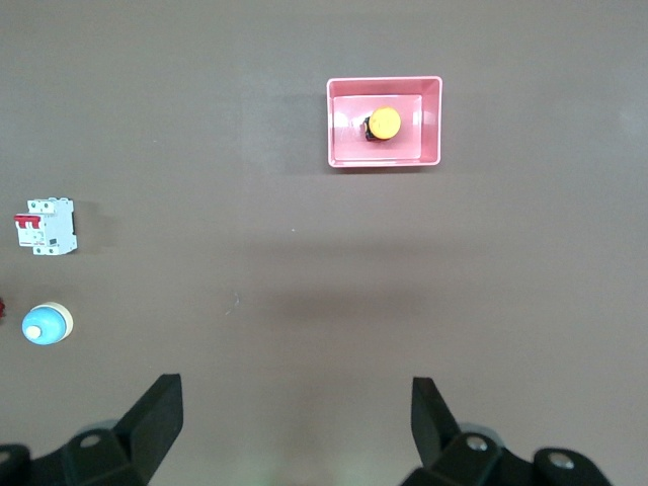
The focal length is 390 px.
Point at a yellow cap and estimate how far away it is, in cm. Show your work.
Position in the image: (386, 118)
Endpoints: (384, 106), (384, 139)
Size in the image = 139 - 106 = 33 px
True size ~ 3.9 cm
Depth = focal length * true size / size in the image = 390 * 3.9 / 33 = 46.1 cm
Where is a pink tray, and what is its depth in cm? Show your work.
Position in the image: (354, 96)
Endpoints: (328, 123), (441, 120)
Size in the image = sqrt((441 - 328)**2 + (123 - 120)**2) = 113 px
True size ~ 15.5 cm
Depth = focal length * true size / size in the image = 390 * 15.5 / 113 = 53.5 cm
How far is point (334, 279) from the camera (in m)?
0.603
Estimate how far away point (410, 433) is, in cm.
65.2
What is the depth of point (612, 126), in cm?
56.3
